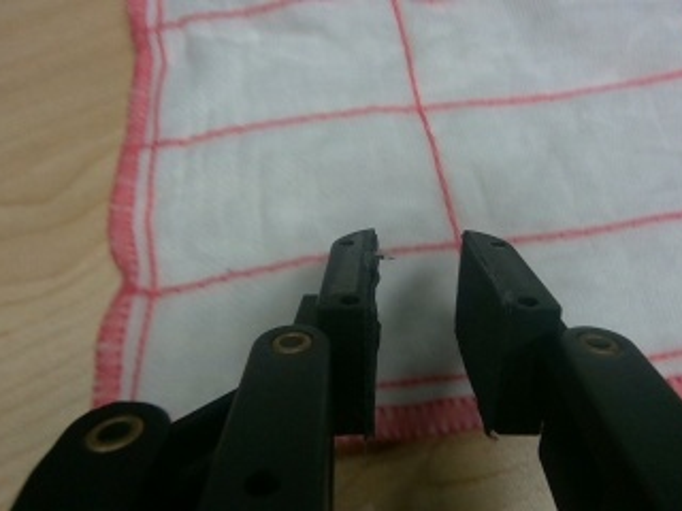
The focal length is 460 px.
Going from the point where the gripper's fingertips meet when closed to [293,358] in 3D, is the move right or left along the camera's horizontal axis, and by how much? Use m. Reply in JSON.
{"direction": "left", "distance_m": 0.025}

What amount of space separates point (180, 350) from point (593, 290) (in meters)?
0.106

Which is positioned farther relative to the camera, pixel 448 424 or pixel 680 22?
pixel 680 22

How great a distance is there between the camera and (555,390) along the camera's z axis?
0.065 m

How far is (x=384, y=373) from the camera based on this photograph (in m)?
0.111

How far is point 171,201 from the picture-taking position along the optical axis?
13.7cm

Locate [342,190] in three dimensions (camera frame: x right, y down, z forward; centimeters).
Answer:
(0.1, -1.9, 13.4)

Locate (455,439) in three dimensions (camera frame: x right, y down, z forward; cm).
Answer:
(2.6, 4.2, 10.3)

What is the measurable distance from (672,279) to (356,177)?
0.291ft

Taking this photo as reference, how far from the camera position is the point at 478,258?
8.5 cm

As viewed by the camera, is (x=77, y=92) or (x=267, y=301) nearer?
(x=267, y=301)

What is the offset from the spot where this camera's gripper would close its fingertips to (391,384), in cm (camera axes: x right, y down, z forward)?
(-0.6, 2.3, -0.2)

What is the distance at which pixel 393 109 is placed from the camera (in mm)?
144

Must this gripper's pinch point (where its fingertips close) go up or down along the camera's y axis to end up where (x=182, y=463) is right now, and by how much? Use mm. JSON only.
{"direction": "down", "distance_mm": 20}

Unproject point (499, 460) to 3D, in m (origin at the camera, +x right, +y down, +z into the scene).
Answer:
(0.036, 0.046, 0.101)

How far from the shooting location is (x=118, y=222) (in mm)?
136

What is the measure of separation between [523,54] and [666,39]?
0.162 feet

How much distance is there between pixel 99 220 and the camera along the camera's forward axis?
0.137 metres

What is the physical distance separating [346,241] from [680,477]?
0.220 ft

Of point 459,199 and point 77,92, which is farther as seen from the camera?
point 77,92

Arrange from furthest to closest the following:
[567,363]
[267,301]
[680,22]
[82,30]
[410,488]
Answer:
1. [82,30]
2. [680,22]
3. [267,301]
4. [410,488]
5. [567,363]

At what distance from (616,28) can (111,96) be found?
0.560 feet

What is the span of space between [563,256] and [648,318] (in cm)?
2.5

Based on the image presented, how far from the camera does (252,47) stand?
16.0 centimetres

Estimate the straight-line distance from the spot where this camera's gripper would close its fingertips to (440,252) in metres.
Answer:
0.016

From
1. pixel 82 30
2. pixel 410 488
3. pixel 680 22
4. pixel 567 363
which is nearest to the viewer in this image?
pixel 567 363

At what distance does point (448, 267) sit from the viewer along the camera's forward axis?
0.121 m
